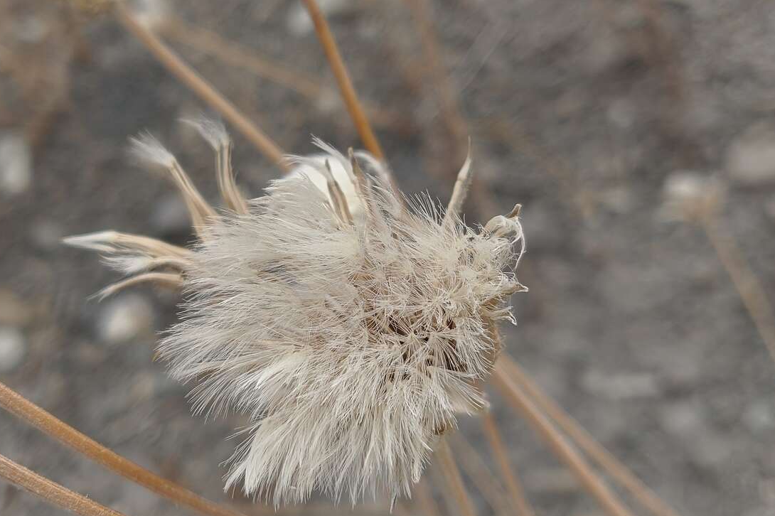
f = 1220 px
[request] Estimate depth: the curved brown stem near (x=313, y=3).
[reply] 11.1 cm
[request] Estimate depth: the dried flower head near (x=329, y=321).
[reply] 8.9 cm
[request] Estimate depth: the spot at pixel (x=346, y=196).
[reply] 9.4 cm
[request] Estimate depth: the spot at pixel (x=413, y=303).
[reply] 8.9 cm
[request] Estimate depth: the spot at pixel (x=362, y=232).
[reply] 9.0 cm
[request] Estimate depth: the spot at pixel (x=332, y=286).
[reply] 9.0 cm
